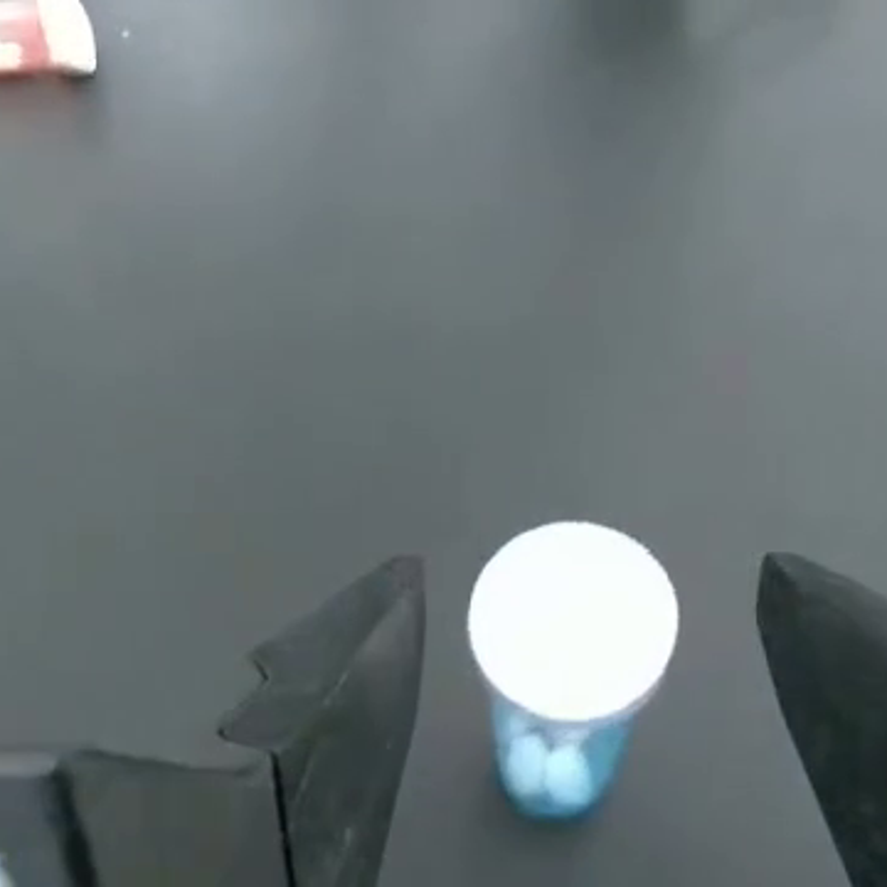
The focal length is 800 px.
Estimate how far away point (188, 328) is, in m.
0.226
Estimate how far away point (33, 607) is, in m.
0.173
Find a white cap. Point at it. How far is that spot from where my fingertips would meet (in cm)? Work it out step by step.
Where the fingertips would meet: pixel (590, 584), depth ≈ 10.9 cm
White cap: pixel (572, 617), depth ≈ 10.4 cm
Forward = object depth - fingertip depth = 10.4 - 10.9 = -0.5 cm
Right of the fingertips ≈ -0.3 cm
Down from the fingertips ≈ 0.3 cm
Straight-line distance = sqrt(forward^2 + right^2 + down^2) = sqrt((-0.5)^2 + (-0.3)^2 + 0.3^2) = 0.7 cm
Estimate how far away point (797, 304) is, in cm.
23.2
